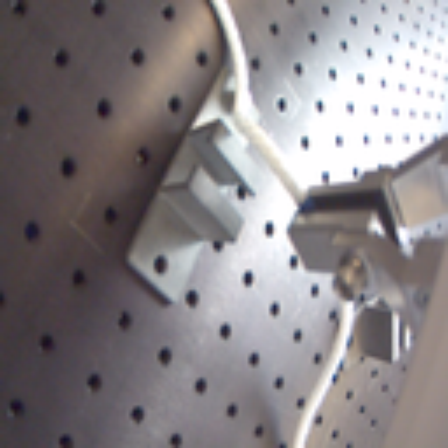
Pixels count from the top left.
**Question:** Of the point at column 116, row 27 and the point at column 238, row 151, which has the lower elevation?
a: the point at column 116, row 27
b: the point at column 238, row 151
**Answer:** a: the point at column 116, row 27

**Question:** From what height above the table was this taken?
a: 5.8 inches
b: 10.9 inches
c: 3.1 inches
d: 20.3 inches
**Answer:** a: 5.8 inches

